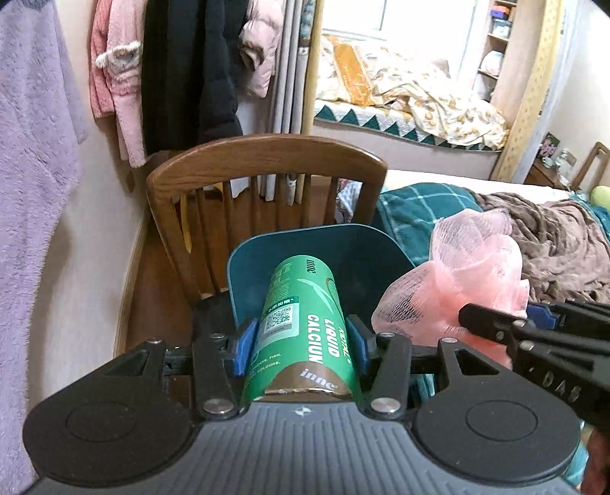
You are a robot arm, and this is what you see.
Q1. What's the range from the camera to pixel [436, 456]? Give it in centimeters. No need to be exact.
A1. Approximately 4 centimetres

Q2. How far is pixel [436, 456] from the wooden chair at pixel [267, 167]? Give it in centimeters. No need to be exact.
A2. Approximately 51 centimetres

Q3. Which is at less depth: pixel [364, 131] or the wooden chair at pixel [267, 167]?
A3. The wooden chair at pixel [267, 167]

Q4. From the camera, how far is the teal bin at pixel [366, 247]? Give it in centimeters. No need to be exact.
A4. Approximately 40 centimetres

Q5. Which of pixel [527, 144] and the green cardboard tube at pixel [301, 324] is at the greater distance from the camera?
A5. Pixel [527, 144]

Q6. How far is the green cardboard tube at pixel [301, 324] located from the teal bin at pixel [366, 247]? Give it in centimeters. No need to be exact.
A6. Approximately 31 centimetres

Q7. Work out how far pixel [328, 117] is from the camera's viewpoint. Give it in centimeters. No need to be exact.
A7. Approximately 137 centimetres

